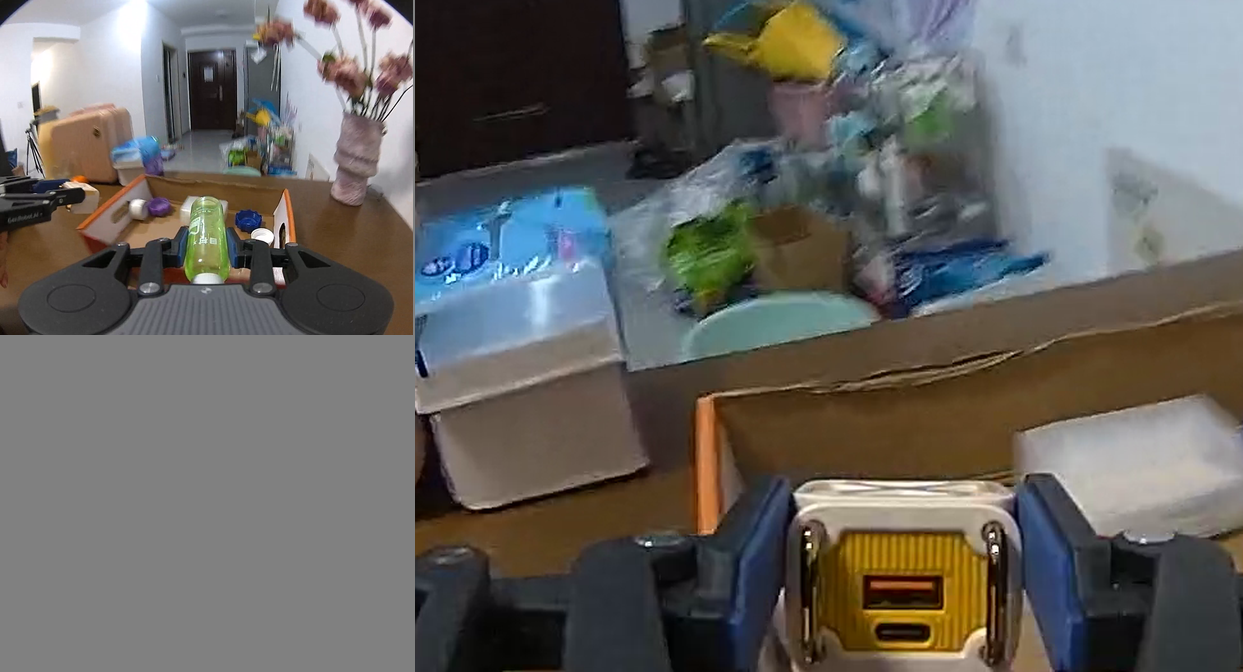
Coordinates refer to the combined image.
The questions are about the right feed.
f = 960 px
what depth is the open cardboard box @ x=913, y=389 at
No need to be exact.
About 40 cm from the camera.

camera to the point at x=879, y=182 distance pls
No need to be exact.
Around 215 cm.

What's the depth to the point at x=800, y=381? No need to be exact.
I'd estimate 55 cm.

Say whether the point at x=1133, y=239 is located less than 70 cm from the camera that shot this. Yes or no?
No

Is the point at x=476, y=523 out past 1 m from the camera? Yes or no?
No

